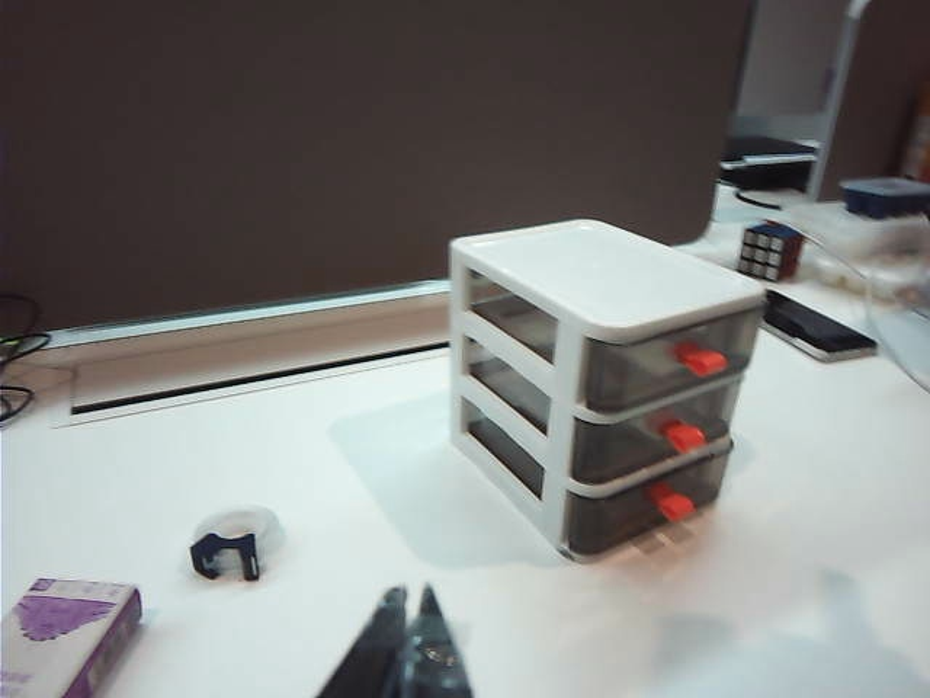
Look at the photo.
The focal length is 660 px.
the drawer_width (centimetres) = 19.6
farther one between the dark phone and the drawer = dark phone
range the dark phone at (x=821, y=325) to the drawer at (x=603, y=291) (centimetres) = 44.6
